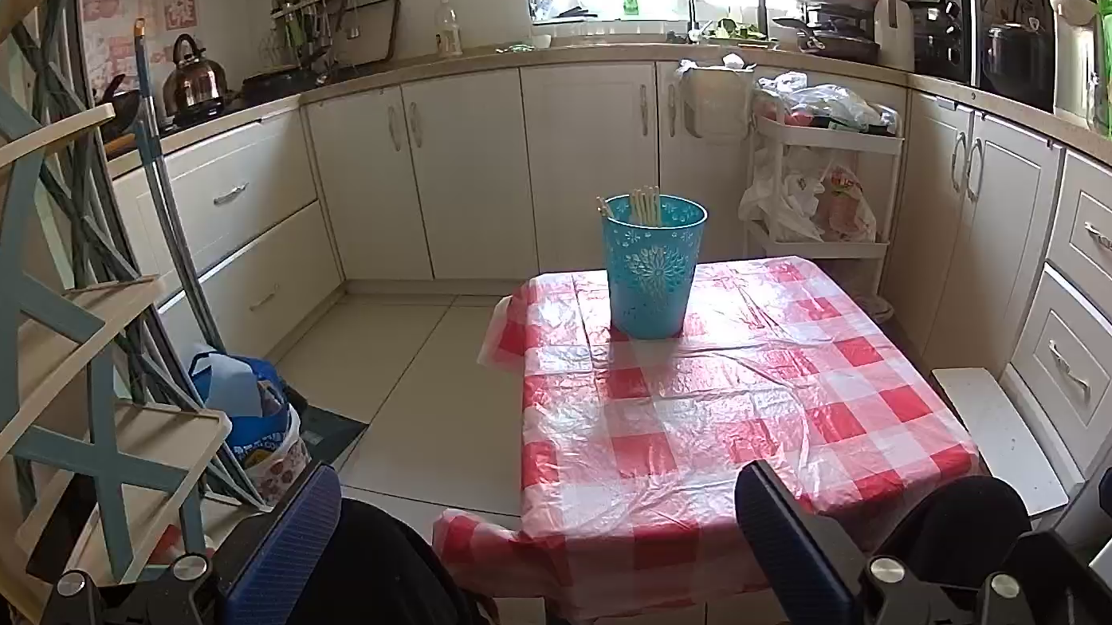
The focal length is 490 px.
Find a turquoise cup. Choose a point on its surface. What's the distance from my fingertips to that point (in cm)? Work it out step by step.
Where the fingertips would meet: at (534, 454), depth ~ 13.1 cm
Turquoise cup: at (652, 265), depth ~ 56.9 cm
Forward = object depth - fingertip depth = 56.9 - 13.1 = 43.8 cm
Right of the fingertips ~ 13.9 cm
Down from the fingertips ~ -10.7 cm
Total distance = sqrt(forward**2 + right**2 + down**2) = sqrt(43.8**2 + 13.9**2 + (-10.7)**2) = 47.2 cm
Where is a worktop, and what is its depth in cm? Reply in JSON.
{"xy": [738, 415], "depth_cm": 48.7}
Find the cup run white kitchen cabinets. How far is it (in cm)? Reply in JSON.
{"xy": [475, 168], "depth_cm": 142.2}
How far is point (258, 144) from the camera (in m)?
1.231
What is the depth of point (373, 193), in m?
1.527
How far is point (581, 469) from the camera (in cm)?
44.5
